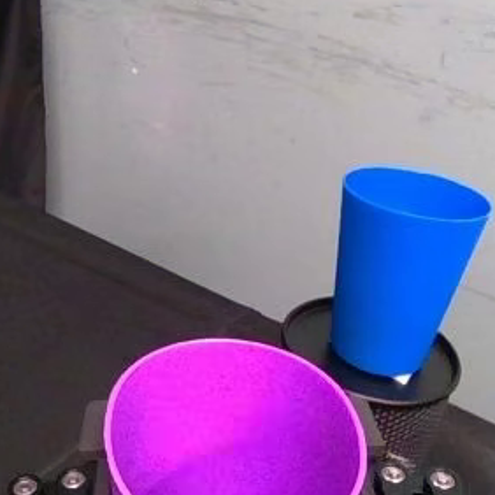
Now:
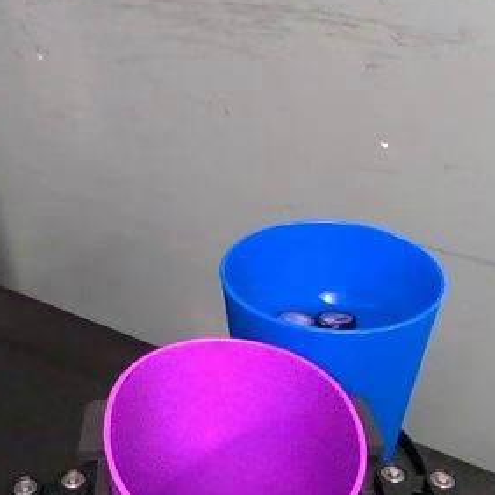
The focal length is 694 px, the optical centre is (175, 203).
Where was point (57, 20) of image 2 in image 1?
[158, 41]
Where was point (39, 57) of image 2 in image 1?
[134, 70]
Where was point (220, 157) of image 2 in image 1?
[278, 178]
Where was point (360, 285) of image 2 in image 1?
[433, 213]
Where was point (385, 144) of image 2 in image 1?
hidden
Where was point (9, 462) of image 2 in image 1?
[111, 349]
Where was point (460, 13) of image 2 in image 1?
out of view
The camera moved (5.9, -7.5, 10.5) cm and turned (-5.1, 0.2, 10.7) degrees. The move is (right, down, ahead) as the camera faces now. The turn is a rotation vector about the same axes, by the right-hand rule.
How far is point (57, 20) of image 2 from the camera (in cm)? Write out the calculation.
Same point in image 1: (158, 41)
Lens distortion: small
With the camera's turn undone = (158, 41) rotated by (5.1, -0.2, -10.7) degrees = (119, -19)
Shift in x = 119 - 57 = 62 px
Pixels from centre = 119 - 175 = -56 px
Depth = (focal length · move right - pixels from centre · move ahead) / shift = (694 · 5.9 - (-56) · 10.5) / 62 = (4094.6 - (-588)) / 62 = 4682.6 / 62 = 75.5 cm
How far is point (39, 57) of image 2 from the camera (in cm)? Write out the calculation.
Same point in image 1: (134, 70)
Lens distortion: small
With the camera's turn undone = (134, 70) rotated by (5.1, -0.2, -10.7) degrees = (100, 15)
Shift in x = 100 - 39 = 61 px
Pixels from centre = 100 - 175 = -75 px
Depth = (focal length · move right - pixels from centre · move ahead) / shift = (694 · 5.9 - (-75) · 10.5) / 61 = (4094.6 - (-787.5)) / 61 = 4882.1 / 61 = 80.0 cm
